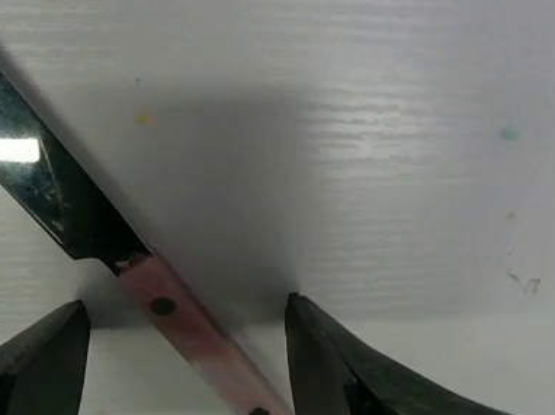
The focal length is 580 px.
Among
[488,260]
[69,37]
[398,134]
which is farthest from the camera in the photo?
[488,260]

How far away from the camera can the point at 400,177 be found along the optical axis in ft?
0.461

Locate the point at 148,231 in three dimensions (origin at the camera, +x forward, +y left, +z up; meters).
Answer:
(0.138, 0.031, -0.006)

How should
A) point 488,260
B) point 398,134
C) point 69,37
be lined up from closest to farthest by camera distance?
point 69,37
point 398,134
point 488,260

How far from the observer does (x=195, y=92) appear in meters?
0.124

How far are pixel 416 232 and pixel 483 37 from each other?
1.88 inches

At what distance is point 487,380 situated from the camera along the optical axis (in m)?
0.178

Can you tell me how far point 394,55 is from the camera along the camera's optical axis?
0.416 ft

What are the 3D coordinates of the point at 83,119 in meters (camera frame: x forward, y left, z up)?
(0.122, 0.042, 0.019)

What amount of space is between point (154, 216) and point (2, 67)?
47mm

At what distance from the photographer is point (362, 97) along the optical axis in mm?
130

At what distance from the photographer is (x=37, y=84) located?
11.7 centimetres

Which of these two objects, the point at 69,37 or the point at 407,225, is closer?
the point at 69,37

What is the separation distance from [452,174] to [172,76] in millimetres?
70

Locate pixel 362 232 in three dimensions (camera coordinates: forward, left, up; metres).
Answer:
(0.146, -0.021, -0.006)

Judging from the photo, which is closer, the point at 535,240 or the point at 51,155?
the point at 51,155

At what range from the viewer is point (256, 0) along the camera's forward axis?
117 millimetres

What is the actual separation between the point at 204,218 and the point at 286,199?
0.020m

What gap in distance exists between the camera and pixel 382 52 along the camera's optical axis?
126 mm

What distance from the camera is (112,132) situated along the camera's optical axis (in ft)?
0.410

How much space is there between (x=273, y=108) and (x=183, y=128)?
0.067 ft

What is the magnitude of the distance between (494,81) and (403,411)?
0.084m

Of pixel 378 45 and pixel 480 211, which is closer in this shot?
pixel 378 45
